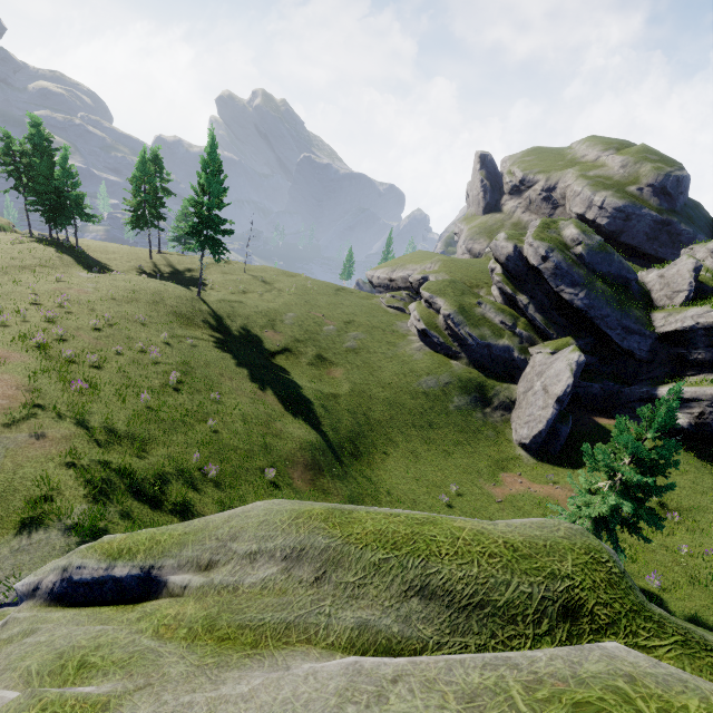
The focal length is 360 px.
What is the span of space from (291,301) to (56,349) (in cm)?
2601

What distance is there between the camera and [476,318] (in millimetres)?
38000

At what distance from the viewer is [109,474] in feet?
42.0

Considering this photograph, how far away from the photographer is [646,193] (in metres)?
49.6

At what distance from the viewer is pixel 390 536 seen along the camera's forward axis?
2.62 m

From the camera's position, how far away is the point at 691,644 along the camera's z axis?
1.92 metres

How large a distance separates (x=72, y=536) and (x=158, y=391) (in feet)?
39.5

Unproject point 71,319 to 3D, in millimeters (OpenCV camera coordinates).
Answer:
(-19886, -2607, 24906)

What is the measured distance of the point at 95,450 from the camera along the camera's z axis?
536 inches

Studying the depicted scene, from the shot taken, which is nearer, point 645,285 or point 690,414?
point 690,414

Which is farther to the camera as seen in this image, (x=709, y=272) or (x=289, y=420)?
(x=709, y=272)

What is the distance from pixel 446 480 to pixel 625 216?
46495 millimetres

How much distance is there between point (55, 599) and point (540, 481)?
28.8 meters

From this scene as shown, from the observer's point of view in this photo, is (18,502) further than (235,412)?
No

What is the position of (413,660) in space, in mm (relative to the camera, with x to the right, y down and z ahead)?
(269, 1421, 1669)

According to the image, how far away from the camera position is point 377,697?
149cm

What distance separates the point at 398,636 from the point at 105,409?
61.6 feet

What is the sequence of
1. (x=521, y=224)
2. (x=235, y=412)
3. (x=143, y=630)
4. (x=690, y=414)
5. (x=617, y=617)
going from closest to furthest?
(x=617, y=617) → (x=143, y=630) → (x=235, y=412) → (x=690, y=414) → (x=521, y=224)

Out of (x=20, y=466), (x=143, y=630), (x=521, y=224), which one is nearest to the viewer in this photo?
(x=143, y=630)

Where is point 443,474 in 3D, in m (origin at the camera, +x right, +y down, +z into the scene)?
(6.45, 8.66, 26.28)

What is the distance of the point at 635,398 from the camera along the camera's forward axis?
103 ft

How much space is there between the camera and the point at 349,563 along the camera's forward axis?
8.43 feet

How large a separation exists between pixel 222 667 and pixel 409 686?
139 cm
